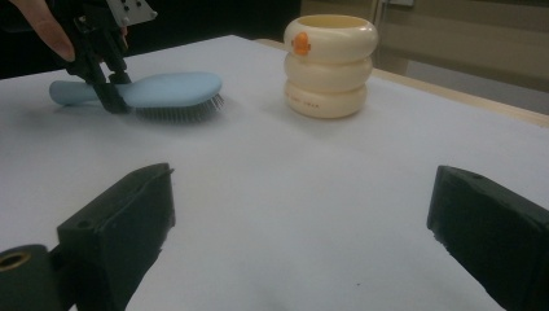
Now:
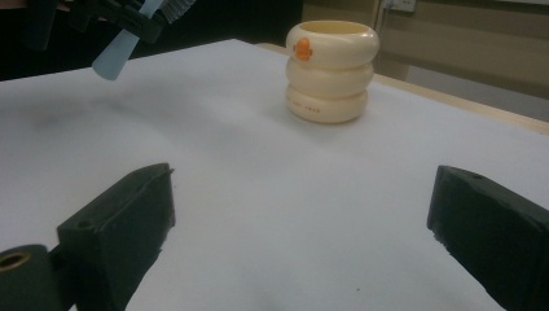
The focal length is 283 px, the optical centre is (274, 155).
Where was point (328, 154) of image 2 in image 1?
[327, 150]
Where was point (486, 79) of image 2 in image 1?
[485, 73]
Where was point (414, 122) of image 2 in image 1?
[414, 116]
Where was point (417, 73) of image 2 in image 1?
[416, 67]
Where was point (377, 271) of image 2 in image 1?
[377, 266]
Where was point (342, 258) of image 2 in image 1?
[342, 254]
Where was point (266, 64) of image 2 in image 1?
[264, 60]
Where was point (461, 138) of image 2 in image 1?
[461, 131]
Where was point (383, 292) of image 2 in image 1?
[384, 287]
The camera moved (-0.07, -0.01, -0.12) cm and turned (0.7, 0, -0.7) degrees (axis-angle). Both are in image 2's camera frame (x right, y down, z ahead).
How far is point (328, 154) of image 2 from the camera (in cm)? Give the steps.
Same point in image 1: (327, 150)
Lens distortion: small
Corrected for the turn = (327, 150) rotated by (-0.7, 0, 0.7) degrees = (327, 154)
Disparity in x = 327 − 328 = -1 px, too small to triangulate
Depth ≈ 28.1 cm
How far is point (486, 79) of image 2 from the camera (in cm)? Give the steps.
Same point in image 1: (485, 73)
Lens distortion: small
Corrected for the turn = (485, 73) rotated by (-0.7, 0, 0.7) degrees = (485, 79)
Disparity in x = 485 − 486 = -1 px, too small to triangulate
Depth ≈ 139.1 cm
